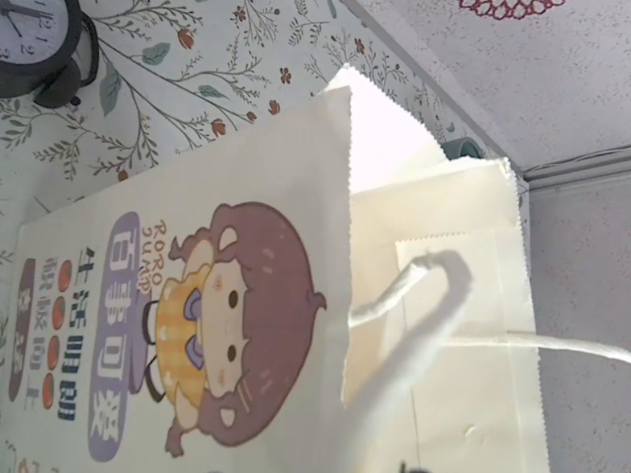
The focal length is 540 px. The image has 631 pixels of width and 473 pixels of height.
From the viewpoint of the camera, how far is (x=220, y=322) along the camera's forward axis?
0.180 meters

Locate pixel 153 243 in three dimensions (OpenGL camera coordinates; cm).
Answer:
(-6.5, -0.2, -21.8)

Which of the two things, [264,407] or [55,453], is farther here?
[55,453]

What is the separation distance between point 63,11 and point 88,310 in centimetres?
19.5

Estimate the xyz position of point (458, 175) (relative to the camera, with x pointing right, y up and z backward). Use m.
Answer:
(0.062, 0.025, -0.234)

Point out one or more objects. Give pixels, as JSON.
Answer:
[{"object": "twisted white cord handle", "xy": [398, 377]}]

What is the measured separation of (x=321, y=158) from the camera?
15.7 centimetres

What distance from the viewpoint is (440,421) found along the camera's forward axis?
23.5 centimetres

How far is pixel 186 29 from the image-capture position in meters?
0.449

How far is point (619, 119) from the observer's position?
2.741 feet

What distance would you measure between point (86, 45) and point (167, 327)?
0.265m

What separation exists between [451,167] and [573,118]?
729 millimetres

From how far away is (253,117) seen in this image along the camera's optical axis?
19.47 inches

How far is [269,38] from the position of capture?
0.522 m

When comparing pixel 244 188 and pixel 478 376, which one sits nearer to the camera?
pixel 244 188

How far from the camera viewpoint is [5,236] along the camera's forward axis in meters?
0.333

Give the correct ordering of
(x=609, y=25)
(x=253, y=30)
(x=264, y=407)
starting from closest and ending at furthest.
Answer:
(x=264, y=407) < (x=253, y=30) < (x=609, y=25)

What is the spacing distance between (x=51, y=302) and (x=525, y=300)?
0.736 feet
